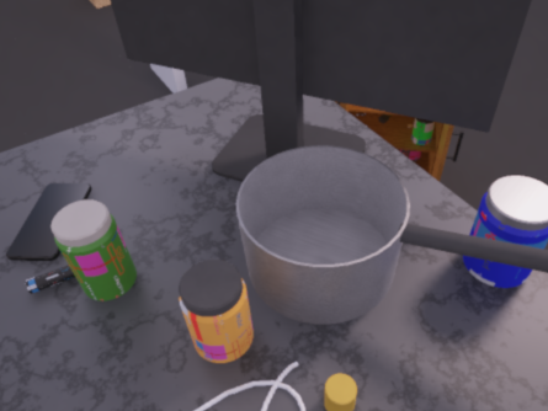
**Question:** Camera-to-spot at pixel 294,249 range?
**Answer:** The spot at pixel 294,249 has a depth from the camera of 650 mm.

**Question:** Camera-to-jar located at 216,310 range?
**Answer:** The jar located at 216,310 has a depth from the camera of 468 mm.

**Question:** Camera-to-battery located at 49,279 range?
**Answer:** The battery located at 49,279 has a depth from the camera of 623 mm.

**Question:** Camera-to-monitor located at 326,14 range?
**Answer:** The monitor located at 326,14 has a depth from the camera of 598 mm.

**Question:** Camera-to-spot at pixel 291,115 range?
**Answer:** The spot at pixel 291,115 has a depth from the camera of 695 mm.

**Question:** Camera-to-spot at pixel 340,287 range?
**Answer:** The spot at pixel 340,287 has a depth from the camera of 515 mm.

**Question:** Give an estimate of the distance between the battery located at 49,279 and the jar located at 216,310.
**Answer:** The Euclidean distance from the battery located at 49,279 to the jar located at 216,310 measures 278 mm.

